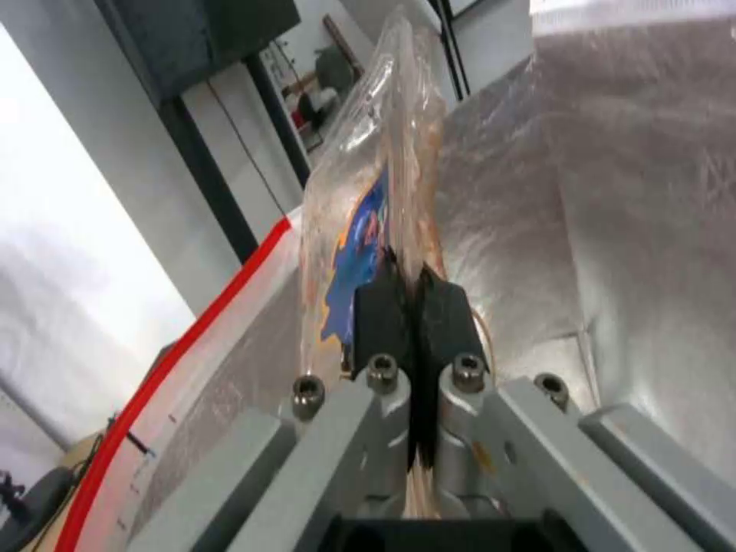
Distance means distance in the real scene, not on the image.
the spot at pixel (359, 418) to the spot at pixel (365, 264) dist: 8 centimeters
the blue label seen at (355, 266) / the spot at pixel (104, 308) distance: 88 centimeters
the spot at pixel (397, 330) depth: 11 centimeters
